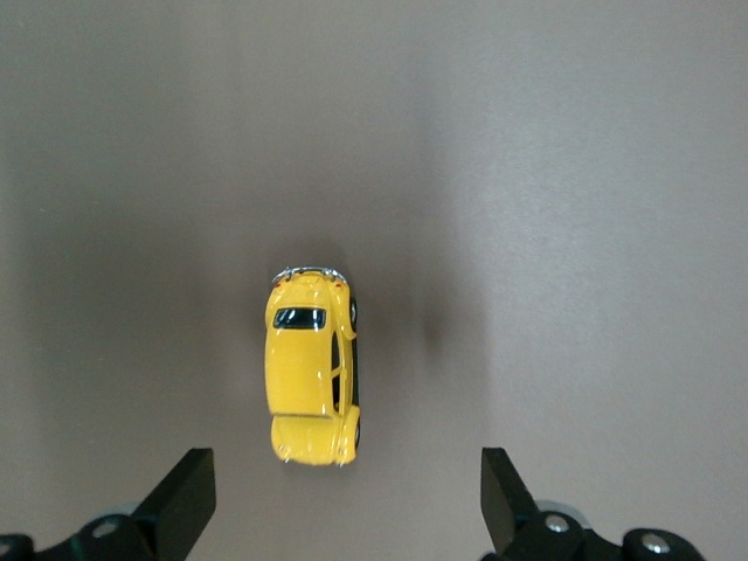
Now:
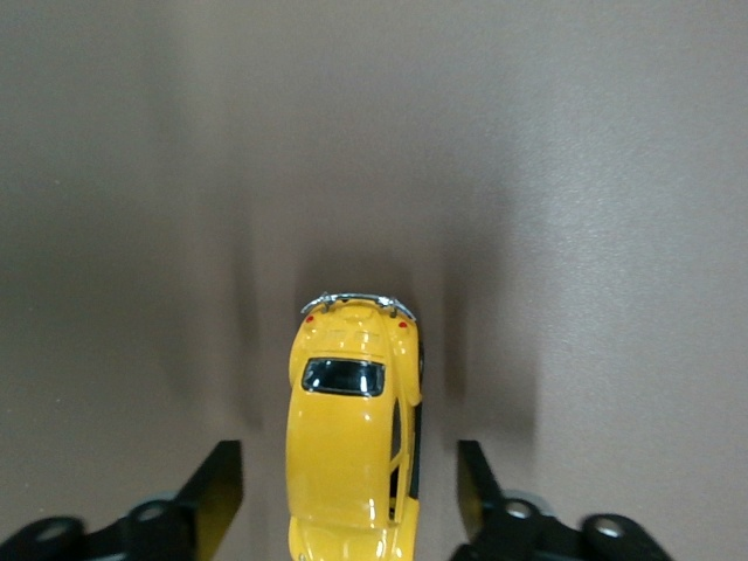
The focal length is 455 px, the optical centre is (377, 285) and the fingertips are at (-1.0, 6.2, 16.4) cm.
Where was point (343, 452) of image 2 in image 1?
[300, 366]
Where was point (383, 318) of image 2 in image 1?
[326, 282]
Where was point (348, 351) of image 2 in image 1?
[303, 302]
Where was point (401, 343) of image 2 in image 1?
[338, 297]
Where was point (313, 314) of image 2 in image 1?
[280, 283]
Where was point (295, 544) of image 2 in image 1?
[275, 438]
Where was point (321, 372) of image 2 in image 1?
[286, 316]
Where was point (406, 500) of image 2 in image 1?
[348, 405]
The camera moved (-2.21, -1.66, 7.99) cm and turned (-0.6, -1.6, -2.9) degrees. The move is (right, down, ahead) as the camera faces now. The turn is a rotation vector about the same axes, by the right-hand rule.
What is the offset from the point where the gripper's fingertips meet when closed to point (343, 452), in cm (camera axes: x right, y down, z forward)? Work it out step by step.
Match in image 1: (300, 366)
Lens distortion: small
Corrected for the turn = (300, 366) rotated by (0.6, 1.6, 2.9) degrees = (309, 357)
Shift in y = 357 - 452 = -95 px
Pixels from centre = 357 - 285 = 72 px
Depth = (focal length * move down - pixels from centre * move ahead) / shift = (455 * (-1.66) - 72 * 7.99) / (-95) = (-755.3 - 575.28) / (-95) = -1330.58 / (-95) = 14.0 cm
Right of the camera = (x - centre x) * depth / focal length = (343 - 377) * 14.0 / 455 = -1.0 cm
Down from the camera = (y - centre y) * depth / focal length = (452 - 285) * 14.0 / 455 = 5.1 cm
Offset = (right, down, depth) - fingertips = (-1.0, 5.1, 14.0) - (-1.0, 6.2, 16.4) = (0.0, -1.1, -2.4) cm
Between the fingers? maybe
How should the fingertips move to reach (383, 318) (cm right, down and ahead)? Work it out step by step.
Match in image 1: (326, 282)
Lens distortion: small
Corrected for the turn = (326, 282) rotated by (0.6, 1.6, 2.9) degrees = (339, 275)
Shift in x = 339 - 383 = -44 px
Pixels from centre = 339 - 377 = -38 px
Depth = (focal length * move right - pixels from centre * move ahead) / shift = (455 * (-2.21) - (-38) * 7.99) / (-44) = (-1005.55 - (-303.62)) / (-44) = -701.93 / (-44) = 16.0 cm
Right of the camera = (x - centre x) * depth / focal length = (383 - 377) * 16.0 / 455 = 0.2 cm
Down from the camera = (y - centre y) * depth / focal length = (318 - 285) * 16.0 / 455 = 1.2 cm
Offset = (right, down, depth) - fingertips = (0.2, 1.2, 16.0) - (-1.0, 6.2, 16.4) = (1.2, -5.0, -0.4) cm
Between the fingers? no
